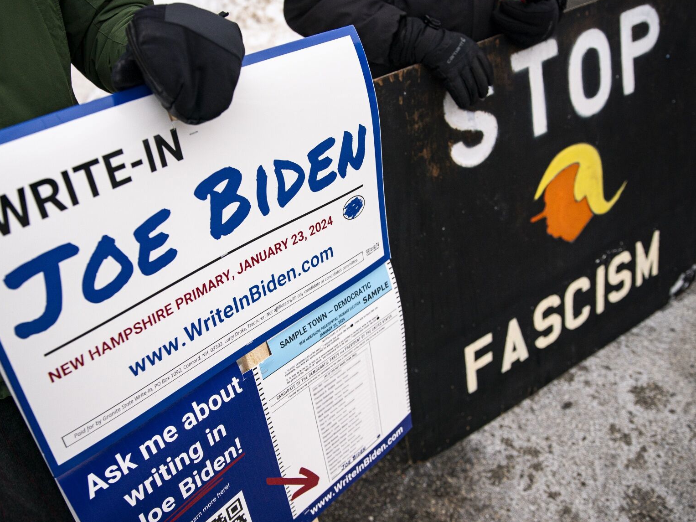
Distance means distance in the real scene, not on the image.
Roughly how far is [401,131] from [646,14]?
3.56 ft

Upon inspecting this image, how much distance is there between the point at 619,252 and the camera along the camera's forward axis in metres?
2.28

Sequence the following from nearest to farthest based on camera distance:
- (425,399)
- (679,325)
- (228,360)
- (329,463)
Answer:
(228,360) → (329,463) → (425,399) → (679,325)

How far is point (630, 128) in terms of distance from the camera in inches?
83.3

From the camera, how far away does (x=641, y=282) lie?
2423 millimetres

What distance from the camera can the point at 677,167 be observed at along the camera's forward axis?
2338 mm

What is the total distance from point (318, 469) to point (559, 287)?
1.15 m

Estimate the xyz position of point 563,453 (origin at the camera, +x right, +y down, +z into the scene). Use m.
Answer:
(0.72, 0.64, 2.04)

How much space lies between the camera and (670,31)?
2.09m

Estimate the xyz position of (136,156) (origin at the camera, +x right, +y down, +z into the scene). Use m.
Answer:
(-0.33, -0.16, 0.92)

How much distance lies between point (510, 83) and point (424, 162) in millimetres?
380

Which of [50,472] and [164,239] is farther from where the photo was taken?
[50,472]

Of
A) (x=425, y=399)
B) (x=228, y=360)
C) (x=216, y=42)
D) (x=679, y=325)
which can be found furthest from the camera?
(x=679, y=325)

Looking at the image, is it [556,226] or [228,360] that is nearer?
[228,360]

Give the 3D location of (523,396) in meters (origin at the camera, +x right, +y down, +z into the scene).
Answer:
(0.64, 0.50, 2.22)

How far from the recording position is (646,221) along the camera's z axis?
2317mm

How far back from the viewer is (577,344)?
2305 mm

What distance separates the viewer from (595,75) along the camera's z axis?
6.34 feet

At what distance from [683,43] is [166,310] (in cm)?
207

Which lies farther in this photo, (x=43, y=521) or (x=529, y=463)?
(x=529, y=463)

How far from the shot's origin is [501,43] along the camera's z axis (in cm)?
168

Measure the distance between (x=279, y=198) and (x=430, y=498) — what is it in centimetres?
126

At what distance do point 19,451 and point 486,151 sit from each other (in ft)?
4.57
